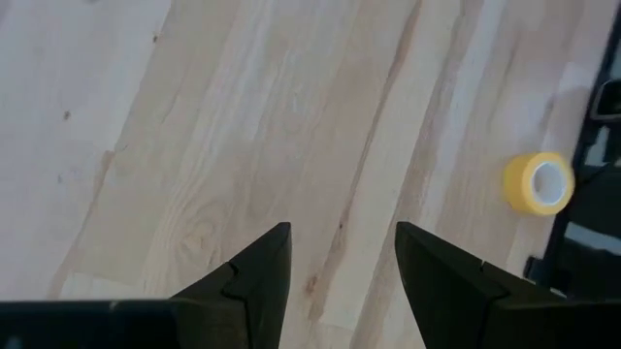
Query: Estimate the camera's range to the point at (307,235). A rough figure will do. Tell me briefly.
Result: About 271 millimetres.
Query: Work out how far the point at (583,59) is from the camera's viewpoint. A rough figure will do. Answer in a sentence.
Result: It's about 341 millimetres away.
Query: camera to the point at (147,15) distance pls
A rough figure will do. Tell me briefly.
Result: Roughly 238 millimetres.
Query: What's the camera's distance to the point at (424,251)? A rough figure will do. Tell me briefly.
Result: 82 millimetres from the camera.
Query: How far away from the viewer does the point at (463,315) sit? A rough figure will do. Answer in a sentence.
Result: The depth is 66 millimetres.
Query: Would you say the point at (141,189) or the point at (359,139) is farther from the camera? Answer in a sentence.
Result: The farther one is the point at (359,139).
